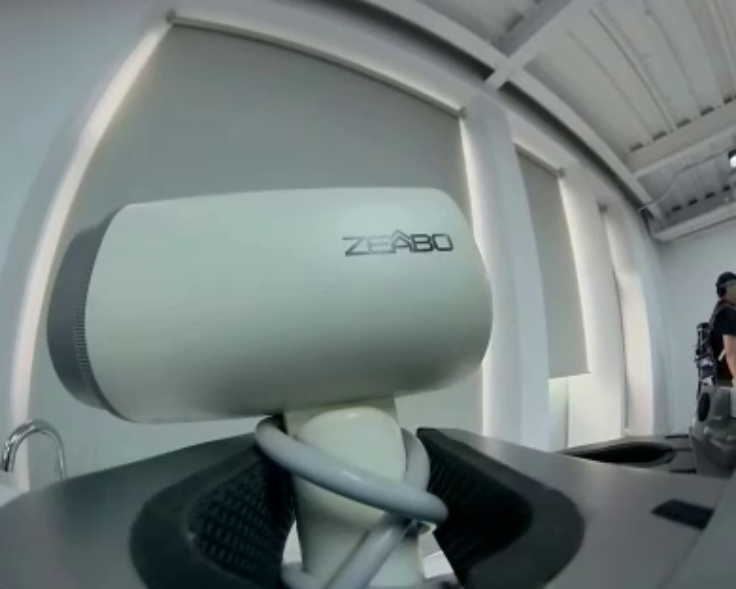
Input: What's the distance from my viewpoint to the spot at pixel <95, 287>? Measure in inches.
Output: Around 2.1 in.
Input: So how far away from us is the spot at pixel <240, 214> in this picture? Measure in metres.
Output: Estimated at 0.071 m.
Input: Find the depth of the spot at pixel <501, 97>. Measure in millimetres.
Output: Close to 1372 mm.
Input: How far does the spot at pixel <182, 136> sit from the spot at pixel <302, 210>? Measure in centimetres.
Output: About 97.2 cm.
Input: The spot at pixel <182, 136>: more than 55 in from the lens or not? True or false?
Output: false
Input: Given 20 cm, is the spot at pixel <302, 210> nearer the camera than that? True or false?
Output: true
